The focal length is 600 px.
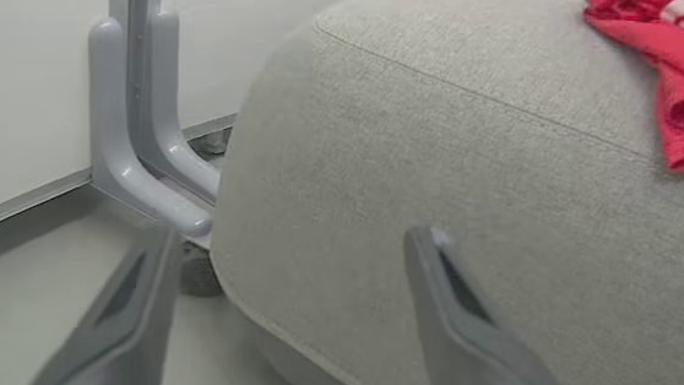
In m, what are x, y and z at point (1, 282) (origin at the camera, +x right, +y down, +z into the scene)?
(-0.341, 0.090, 0.583)

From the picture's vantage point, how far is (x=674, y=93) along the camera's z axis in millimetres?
293

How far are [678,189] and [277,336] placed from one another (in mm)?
279

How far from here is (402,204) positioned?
1.135ft

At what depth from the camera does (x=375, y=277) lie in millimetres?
371

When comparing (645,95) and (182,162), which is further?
(182,162)

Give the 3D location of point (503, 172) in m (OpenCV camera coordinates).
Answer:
(0.084, -0.011, 0.318)

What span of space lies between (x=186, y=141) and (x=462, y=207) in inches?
18.63

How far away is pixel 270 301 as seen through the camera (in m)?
0.436

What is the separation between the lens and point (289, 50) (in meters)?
0.405

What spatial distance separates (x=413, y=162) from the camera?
1.116 ft

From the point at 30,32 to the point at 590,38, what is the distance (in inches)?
17.60

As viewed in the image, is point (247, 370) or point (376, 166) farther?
point (247, 370)

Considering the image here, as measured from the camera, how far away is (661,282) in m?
0.286

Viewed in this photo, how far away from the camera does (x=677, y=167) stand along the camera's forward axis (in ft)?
0.928

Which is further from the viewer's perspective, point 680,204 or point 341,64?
point 341,64

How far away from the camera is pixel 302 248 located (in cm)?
40.0

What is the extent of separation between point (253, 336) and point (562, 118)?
29.2 centimetres

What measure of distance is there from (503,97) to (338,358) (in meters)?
0.206

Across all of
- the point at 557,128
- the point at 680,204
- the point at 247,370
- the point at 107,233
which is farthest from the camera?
the point at 107,233

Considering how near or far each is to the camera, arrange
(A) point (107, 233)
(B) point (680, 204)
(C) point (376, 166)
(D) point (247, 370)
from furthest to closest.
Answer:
(A) point (107, 233)
(D) point (247, 370)
(C) point (376, 166)
(B) point (680, 204)

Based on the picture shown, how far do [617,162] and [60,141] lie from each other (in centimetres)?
51.4

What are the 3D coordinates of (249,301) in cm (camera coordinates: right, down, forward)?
(-7.0, 8.2, 45.1)
